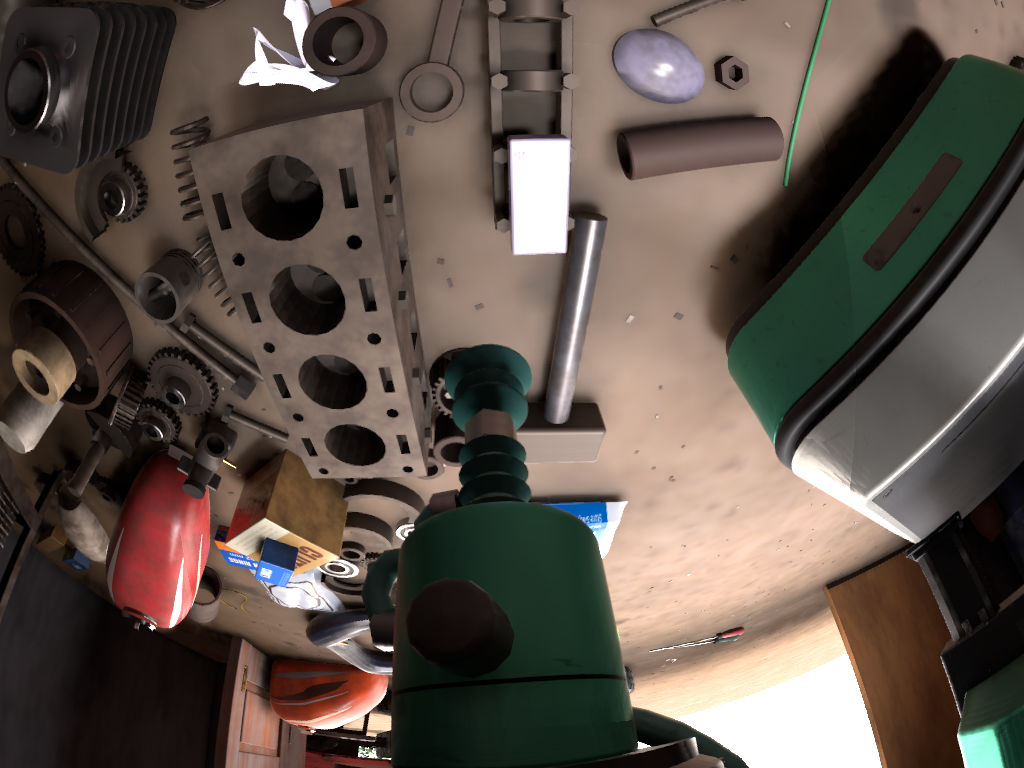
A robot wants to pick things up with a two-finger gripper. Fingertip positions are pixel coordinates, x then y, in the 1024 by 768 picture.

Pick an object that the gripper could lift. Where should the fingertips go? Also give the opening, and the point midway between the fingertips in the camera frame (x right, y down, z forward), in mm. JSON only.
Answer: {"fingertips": [[492, 188], [575, 187]], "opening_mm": 62, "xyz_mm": [16, -145, 300]}

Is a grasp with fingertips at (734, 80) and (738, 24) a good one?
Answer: No

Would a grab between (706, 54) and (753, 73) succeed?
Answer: Yes

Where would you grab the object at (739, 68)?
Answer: [[727, 100], [729, 43]]

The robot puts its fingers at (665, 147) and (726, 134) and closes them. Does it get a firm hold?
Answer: No

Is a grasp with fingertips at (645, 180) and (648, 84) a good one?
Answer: No

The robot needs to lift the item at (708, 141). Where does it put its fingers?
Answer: [[692, 107], [699, 172]]

